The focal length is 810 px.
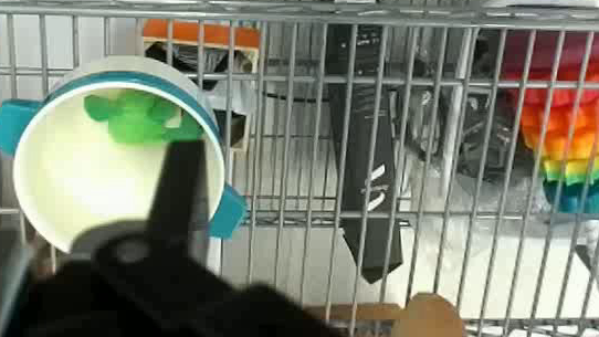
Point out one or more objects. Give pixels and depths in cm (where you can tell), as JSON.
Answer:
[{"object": "wire shelf", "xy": [285, 12]}, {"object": "multicoloured toy", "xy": [563, 118]}, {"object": "white bowl", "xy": [71, 181], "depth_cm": 52.1}]

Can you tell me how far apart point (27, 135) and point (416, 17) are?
10.38 inches

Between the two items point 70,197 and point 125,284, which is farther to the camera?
point 70,197

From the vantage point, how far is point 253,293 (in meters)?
0.100

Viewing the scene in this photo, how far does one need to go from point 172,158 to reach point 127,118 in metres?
0.362

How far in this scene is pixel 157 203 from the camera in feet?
0.430

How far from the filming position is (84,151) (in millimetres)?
518

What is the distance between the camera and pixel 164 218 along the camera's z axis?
5.02 inches

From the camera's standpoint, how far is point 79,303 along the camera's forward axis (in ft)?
0.374

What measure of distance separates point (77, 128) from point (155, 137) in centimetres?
5.1

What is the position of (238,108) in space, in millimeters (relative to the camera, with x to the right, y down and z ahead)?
(-71, -69, 929)

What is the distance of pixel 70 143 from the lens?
510 millimetres

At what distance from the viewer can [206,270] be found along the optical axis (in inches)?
4.44

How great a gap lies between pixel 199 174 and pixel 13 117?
378 mm

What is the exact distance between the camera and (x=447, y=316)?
60.8 cm

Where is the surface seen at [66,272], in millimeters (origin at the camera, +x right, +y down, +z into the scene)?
(-34, 15, 121)
